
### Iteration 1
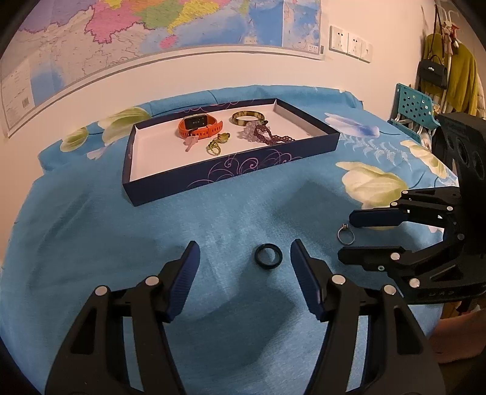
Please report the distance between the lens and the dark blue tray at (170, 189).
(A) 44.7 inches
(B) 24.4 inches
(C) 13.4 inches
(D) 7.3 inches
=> D

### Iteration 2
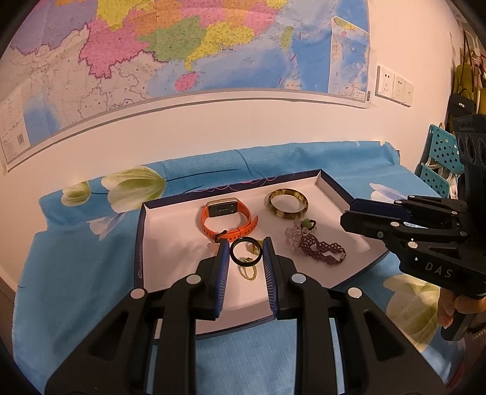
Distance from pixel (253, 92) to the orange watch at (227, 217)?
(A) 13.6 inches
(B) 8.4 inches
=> B
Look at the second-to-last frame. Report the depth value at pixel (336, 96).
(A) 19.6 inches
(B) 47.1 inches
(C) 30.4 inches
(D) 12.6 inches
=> A
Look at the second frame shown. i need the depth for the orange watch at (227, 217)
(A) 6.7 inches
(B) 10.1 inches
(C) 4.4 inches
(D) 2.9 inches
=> B
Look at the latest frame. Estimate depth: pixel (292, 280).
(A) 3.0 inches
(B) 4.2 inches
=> A
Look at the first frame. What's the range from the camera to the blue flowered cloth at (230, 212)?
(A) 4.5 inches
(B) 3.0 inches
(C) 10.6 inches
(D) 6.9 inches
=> D
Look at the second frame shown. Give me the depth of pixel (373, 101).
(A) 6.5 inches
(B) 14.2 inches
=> B
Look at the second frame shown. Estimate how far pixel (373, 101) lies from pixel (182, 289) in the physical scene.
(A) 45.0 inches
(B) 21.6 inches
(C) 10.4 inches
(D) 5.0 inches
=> B
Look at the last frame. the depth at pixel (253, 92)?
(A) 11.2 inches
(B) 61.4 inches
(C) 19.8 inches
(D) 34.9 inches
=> A
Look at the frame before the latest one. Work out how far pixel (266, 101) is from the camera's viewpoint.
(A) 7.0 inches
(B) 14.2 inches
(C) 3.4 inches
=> B
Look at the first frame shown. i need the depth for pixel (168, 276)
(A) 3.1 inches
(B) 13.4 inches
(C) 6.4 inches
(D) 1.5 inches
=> A
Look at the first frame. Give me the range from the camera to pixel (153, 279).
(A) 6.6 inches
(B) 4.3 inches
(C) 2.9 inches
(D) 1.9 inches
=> C
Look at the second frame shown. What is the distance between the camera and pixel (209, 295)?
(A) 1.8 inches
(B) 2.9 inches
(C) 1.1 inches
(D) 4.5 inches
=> B
